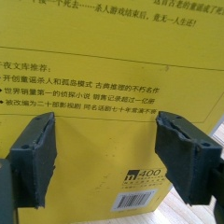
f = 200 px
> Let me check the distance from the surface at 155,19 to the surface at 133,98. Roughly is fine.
0.04 m
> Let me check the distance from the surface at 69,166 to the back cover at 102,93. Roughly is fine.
0.06 m
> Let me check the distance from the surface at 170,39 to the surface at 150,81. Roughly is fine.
0.02 m
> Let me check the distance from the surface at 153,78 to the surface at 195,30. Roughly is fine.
0.03 m
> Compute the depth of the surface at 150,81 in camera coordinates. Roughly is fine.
0.11 m
